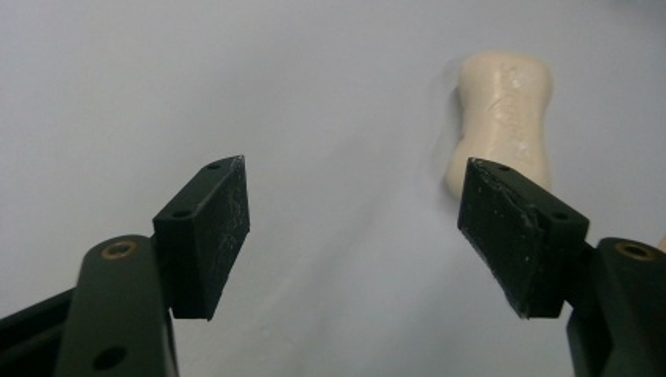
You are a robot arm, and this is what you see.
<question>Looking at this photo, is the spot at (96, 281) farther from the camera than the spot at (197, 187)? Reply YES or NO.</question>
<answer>NO</answer>
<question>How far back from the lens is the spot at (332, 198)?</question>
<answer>Approximately 19 cm.</answer>
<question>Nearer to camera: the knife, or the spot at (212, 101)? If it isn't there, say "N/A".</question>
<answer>N/A</answer>
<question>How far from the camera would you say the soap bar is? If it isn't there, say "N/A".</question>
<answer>17 cm or so.</answer>
